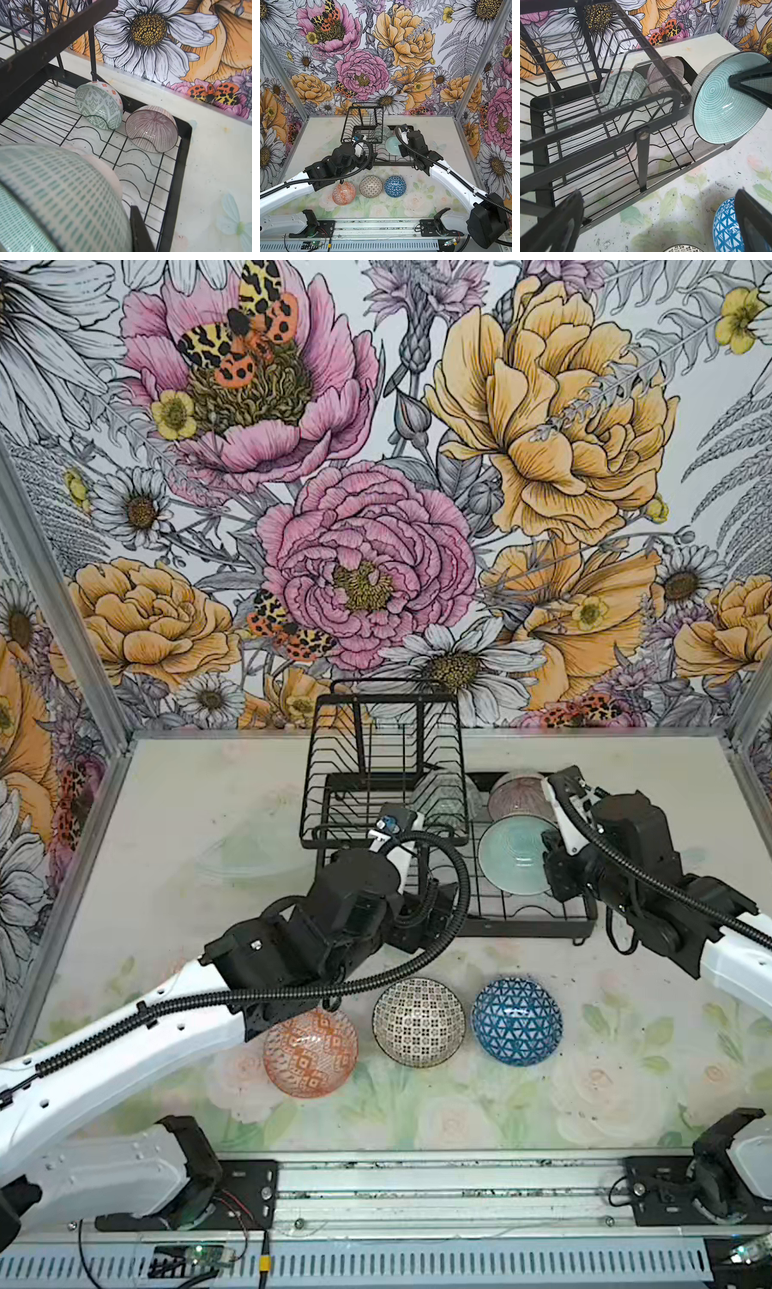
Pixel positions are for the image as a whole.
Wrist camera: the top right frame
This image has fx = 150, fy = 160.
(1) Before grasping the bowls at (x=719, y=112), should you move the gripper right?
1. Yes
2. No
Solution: 1.
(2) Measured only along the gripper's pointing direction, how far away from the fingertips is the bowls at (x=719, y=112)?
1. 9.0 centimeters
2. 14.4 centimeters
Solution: 2.
